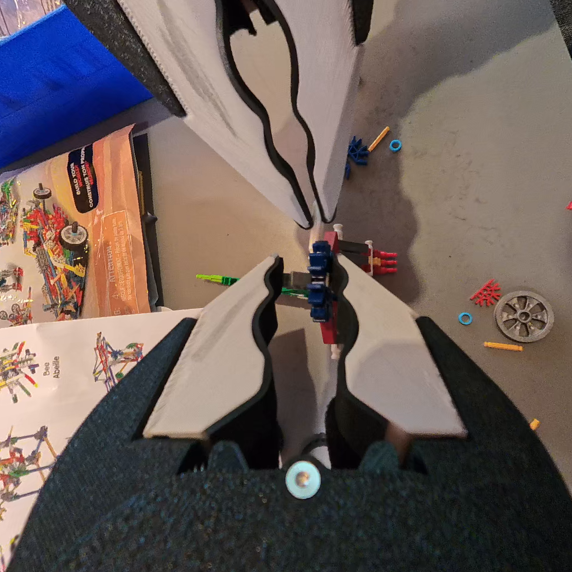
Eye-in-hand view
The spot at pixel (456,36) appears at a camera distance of 24.7 cm.
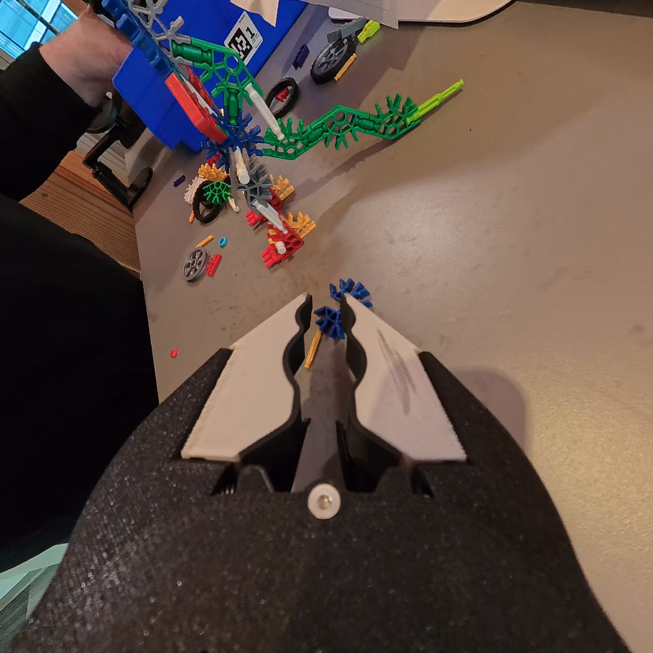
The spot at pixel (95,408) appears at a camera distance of 25.9 cm.
